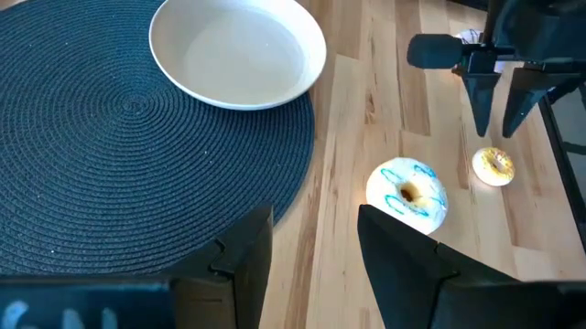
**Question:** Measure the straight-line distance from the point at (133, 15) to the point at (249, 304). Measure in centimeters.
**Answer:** 41.6

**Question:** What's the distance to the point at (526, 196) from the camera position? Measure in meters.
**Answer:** 0.364

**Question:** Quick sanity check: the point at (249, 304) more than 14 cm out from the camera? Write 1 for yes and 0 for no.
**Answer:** 0

